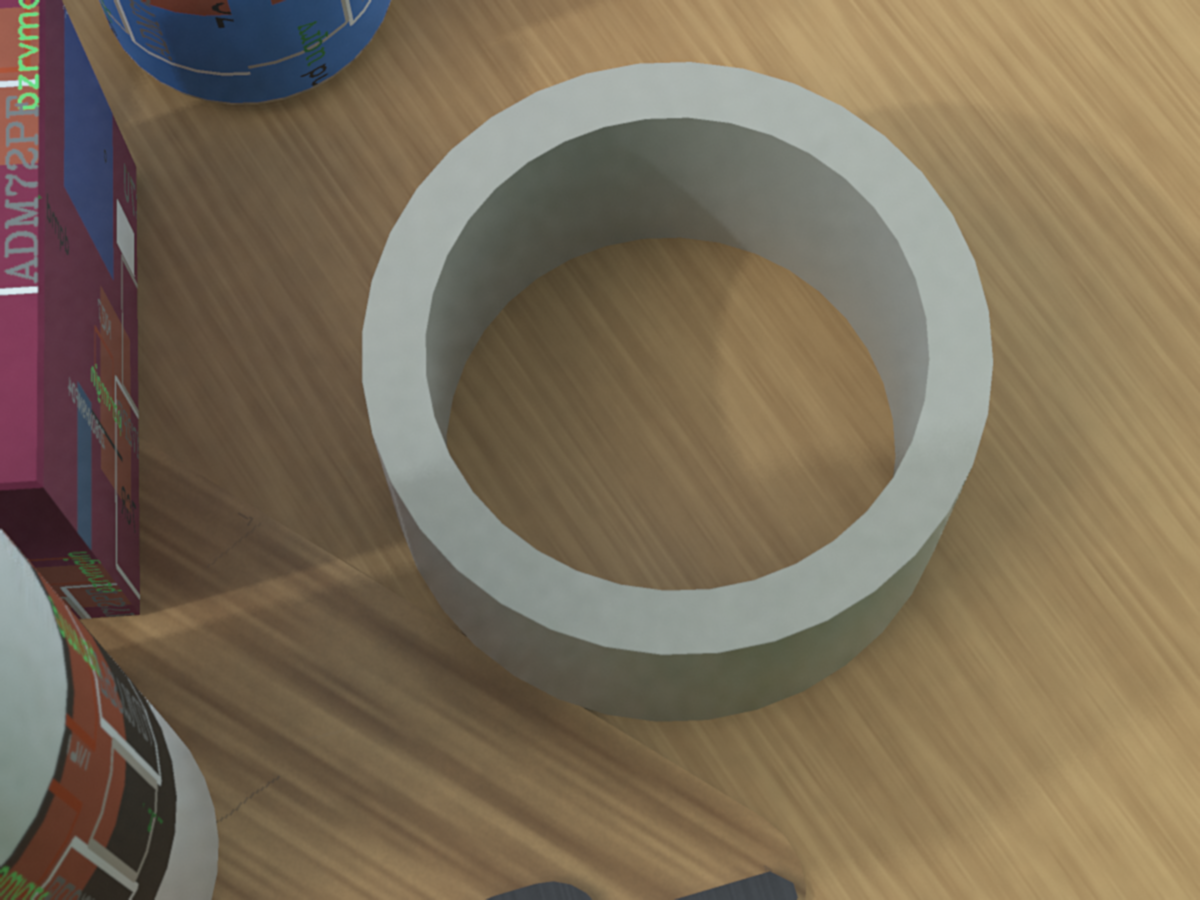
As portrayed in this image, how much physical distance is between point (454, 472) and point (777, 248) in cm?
8.5

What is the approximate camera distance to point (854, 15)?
44.4 cm

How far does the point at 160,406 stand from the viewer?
0.42m

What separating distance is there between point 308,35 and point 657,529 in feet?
0.34

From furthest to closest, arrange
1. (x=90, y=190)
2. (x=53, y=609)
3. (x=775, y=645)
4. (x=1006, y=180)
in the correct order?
(x=1006, y=180) → (x=90, y=190) → (x=775, y=645) → (x=53, y=609)

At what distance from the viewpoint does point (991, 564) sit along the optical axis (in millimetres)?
413

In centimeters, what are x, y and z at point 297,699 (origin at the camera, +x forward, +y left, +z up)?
(40.6, 5.0, -4.1)

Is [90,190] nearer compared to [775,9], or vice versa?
[90,190]

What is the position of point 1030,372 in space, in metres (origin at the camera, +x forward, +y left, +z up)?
(0.423, -0.074, 0.013)

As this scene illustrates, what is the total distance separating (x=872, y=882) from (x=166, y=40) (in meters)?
0.18

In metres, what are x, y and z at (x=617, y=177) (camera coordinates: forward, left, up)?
(0.404, -0.003, 0.044)

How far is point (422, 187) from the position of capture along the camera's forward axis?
1.252ft

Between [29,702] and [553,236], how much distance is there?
0.548 feet

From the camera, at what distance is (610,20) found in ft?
1.46

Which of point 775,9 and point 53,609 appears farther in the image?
point 775,9

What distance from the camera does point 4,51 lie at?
1.183ft

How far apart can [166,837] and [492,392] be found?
10.4cm

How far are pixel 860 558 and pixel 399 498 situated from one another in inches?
2.71

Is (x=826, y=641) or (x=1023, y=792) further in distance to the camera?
(x=1023, y=792)

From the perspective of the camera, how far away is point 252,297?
1.405ft

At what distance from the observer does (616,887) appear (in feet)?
1.30

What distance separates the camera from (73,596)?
1.299ft

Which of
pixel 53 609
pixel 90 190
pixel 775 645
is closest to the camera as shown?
pixel 53 609
